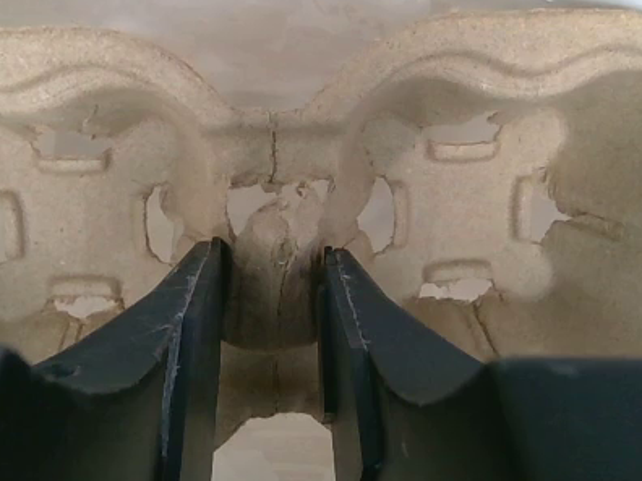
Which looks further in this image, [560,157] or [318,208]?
[560,157]

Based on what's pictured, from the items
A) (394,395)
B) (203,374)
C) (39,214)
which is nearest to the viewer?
(394,395)

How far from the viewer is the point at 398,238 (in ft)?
0.562

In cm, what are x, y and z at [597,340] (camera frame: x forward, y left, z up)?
(16.2, -6.8, -2.5)

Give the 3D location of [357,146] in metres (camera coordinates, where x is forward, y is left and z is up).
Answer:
(0.144, -0.008, 0.021)

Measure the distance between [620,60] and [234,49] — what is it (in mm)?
111

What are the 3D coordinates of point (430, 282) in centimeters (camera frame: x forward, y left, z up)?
(17.7, -3.0, -1.1)

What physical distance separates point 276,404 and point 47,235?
0.076m

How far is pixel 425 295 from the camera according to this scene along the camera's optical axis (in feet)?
0.584

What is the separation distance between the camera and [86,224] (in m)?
0.163

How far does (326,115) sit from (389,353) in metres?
0.055

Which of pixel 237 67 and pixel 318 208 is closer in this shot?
pixel 318 208

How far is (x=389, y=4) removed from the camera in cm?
18.8

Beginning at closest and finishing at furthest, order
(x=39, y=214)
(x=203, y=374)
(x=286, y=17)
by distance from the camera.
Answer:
(x=203, y=374)
(x=39, y=214)
(x=286, y=17)

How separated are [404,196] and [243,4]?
0.076m

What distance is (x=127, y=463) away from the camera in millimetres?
61

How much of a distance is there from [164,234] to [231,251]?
0.040m

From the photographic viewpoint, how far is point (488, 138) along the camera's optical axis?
0.537 feet

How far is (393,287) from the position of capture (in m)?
0.177

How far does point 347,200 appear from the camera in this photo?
0.466 feet

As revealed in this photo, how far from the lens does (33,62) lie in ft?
0.380

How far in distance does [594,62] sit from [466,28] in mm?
28

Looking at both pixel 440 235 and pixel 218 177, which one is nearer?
pixel 218 177
